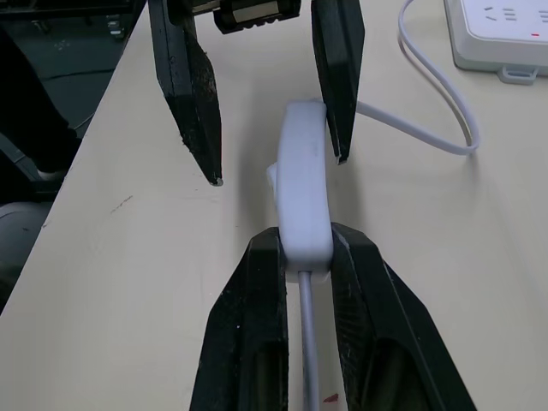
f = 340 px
Of the spot at pixel <194, 143> and the spot at pixel <117, 225>, the one in front from the camera's view is the spot at pixel <194, 143>.
When the spot at pixel <180, 46> and the spot at pixel <362, 199> are compared by camera distance, the farther is the spot at pixel <362, 199>.
Ranking the spot at pixel <216, 262> and the spot at pixel <234, 312> by depth, the farther comes out as the spot at pixel <216, 262>.
